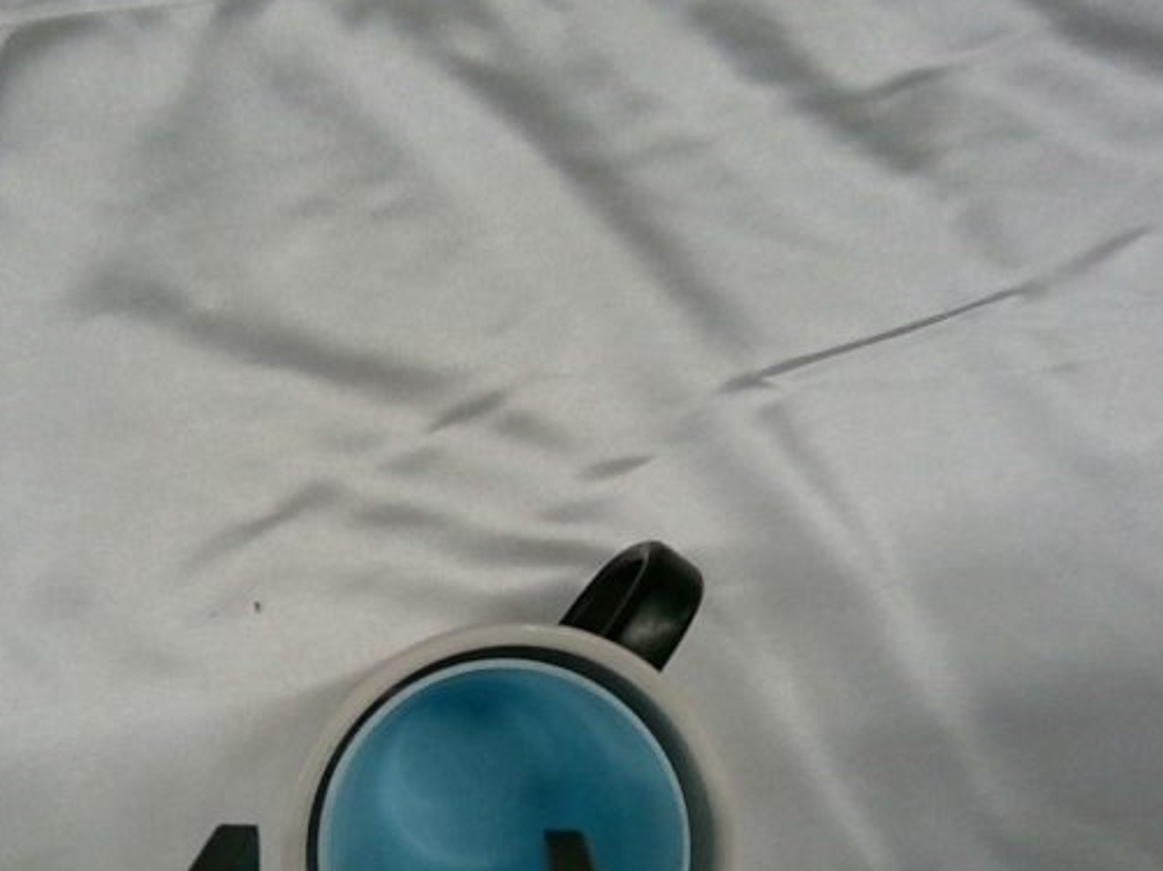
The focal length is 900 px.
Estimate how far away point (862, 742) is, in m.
0.28
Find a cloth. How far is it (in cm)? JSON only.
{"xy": [186, 353], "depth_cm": 26.8}
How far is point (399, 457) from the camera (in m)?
0.27
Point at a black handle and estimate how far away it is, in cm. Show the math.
Location: (645, 594)
Edges: (597, 575), (686, 626)
Size in pixels = sqrt((686 - 597)**2 + (626 - 575)**2) = 103 px
Actual size ~ 2.5 cm
Depth = focal length * actual size / size in pixels = 900 * 2.5 / 103 = 21.8 cm
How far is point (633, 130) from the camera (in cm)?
28.5
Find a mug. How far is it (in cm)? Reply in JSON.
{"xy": [496, 735], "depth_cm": 24.3}
